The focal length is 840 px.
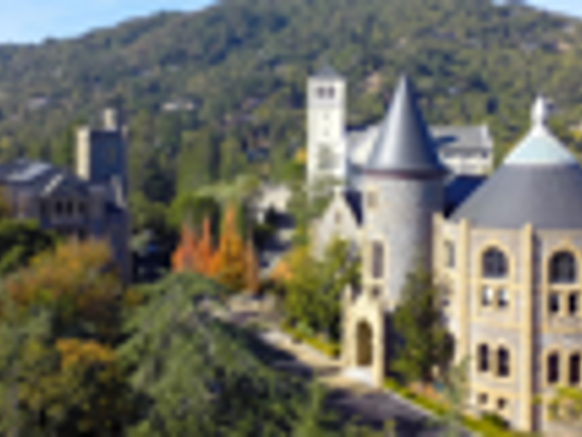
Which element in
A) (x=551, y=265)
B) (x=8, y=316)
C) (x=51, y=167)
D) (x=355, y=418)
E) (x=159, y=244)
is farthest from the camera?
(x=159, y=244)

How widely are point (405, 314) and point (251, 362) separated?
11.8m

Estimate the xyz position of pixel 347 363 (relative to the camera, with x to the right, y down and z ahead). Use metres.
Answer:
(2.70, 6.91, 40.09)

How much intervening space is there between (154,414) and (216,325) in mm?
3377

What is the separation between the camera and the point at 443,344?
1391 inches

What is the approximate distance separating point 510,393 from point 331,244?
1299 cm

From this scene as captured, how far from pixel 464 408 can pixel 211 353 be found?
13.3 m

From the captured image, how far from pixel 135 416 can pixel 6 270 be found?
48.9 feet

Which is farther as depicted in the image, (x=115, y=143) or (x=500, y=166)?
(x=115, y=143)

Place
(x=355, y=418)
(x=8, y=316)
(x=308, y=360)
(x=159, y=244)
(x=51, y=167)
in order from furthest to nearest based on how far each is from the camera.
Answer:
(x=159, y=244) > (x=51, y=167) > (x=308, y=360) > (x=8, y=316) > (x=355, y=418)

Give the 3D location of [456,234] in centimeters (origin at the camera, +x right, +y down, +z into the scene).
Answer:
(693, 68, 3503)

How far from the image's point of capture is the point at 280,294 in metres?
51.5

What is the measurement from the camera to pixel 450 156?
76.6 meters

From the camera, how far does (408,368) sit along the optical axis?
35375mm

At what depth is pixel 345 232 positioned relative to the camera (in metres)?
44.3

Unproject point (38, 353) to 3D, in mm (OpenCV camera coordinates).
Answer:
(-7522, 4003, 24922)

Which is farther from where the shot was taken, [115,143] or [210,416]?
[115,143]

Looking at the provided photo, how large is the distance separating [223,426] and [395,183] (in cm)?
1614

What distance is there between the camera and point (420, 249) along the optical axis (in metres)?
36.9

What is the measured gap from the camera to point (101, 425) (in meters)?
25.7

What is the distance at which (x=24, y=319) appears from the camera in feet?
94.4

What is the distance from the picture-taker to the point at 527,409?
108 ft

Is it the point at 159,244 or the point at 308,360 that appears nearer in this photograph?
the point at 308,360
